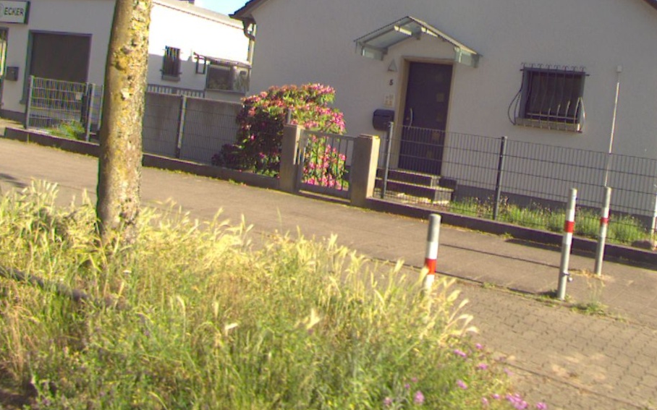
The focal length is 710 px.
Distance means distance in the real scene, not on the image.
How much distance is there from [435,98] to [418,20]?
144 cm

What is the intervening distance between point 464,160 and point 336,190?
7.75 ft

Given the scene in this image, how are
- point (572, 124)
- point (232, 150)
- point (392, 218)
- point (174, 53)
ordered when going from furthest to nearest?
point (174, 53) > point (232, 150) > point (572, 124) > point (392, 218)

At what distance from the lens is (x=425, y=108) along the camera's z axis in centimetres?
1316

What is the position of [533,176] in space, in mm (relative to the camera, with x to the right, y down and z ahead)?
(3487, -466, 11828)

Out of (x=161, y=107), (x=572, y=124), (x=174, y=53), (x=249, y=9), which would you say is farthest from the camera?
(x=174, y=53)

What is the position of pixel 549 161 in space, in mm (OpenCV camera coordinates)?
(3708, -695, 11644)

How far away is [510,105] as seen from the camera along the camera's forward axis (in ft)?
39.6

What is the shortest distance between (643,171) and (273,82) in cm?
766

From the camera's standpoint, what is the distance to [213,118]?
527 inches

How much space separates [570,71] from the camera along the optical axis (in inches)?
448

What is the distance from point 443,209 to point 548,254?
3.71 metres

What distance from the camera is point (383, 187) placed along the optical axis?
10.4 metres

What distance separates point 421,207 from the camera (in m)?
11.4

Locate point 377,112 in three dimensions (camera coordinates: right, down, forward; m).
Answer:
(0.95, -1.72, 13.60)

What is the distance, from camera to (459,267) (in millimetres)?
7246

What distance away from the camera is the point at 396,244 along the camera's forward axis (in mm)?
8233

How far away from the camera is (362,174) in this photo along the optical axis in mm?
10340

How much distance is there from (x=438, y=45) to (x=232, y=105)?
3.89 metres

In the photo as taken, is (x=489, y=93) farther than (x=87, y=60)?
No

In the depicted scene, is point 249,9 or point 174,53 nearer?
point 249,9

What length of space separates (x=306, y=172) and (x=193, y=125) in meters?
2.97

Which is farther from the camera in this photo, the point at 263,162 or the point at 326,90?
the point at 326,90
